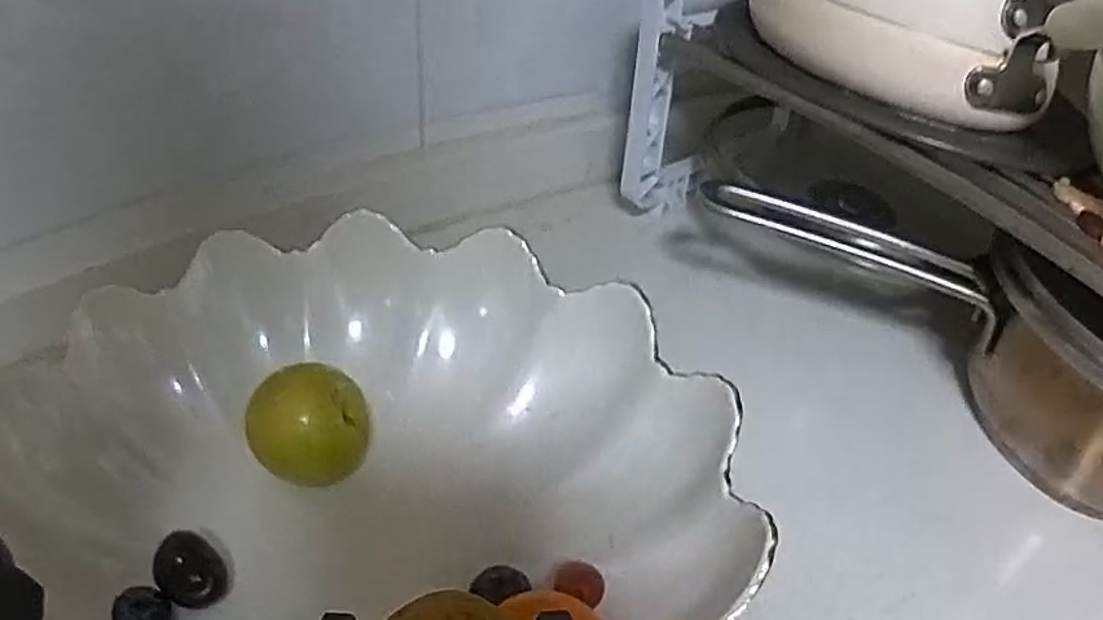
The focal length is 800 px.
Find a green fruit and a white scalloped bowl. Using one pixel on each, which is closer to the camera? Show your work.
Green fruit: at (306, 421), depth ≈ 29.2 cm
White scalloped bowl: at (536, 432), depth ≈ 32.2 cm
Depths: 29.2 < 32.2
Closer to the camera: green fruit
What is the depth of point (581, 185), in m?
0.500
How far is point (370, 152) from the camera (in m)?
0.429
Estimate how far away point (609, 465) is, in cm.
30.1
